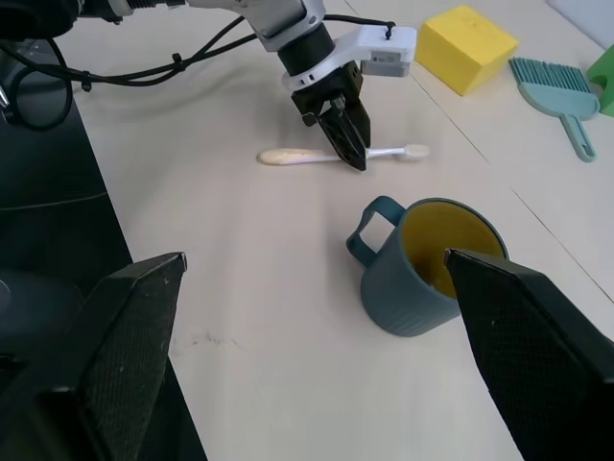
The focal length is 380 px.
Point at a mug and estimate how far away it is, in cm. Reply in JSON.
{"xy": [408, 295], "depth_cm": 25.3}
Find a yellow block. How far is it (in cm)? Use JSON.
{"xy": [463, 48], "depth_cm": 48.1}
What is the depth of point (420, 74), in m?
0.526
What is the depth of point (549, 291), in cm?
7.1
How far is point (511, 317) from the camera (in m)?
0.074
